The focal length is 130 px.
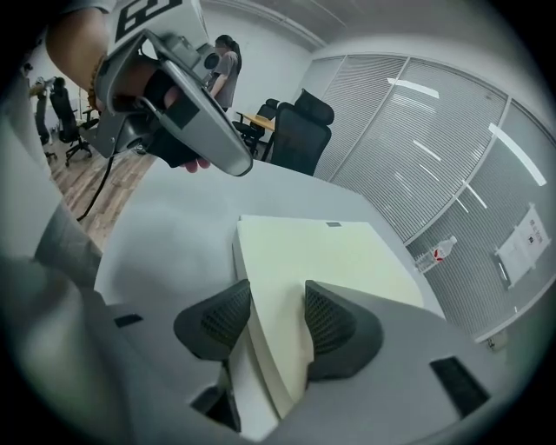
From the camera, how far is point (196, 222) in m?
0.18

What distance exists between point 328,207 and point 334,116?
5.889 ft

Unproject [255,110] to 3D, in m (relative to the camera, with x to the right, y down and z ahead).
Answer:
(-0.522, -2.345, 2.334)

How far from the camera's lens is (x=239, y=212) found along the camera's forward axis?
0.761 feet

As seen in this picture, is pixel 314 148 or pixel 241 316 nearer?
pixel 241 316

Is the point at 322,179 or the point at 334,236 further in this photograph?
the point at 322,179

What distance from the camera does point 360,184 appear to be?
1.21m

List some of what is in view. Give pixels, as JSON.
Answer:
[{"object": "person", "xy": [228, 61]}]

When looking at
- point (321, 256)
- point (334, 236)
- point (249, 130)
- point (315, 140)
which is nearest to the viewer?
point (321, 256)

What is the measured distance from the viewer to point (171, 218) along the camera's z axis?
0.16m

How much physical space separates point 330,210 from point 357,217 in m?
0.16

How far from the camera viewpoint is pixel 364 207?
59.9 cm

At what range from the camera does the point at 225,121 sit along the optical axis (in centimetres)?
8.3

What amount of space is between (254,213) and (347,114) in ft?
6.12

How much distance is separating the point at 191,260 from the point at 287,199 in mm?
250

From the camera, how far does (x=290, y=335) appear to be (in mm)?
80

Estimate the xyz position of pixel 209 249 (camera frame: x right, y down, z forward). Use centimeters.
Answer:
(-9.6, 4.2, 16.4)

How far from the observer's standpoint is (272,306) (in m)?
0.09
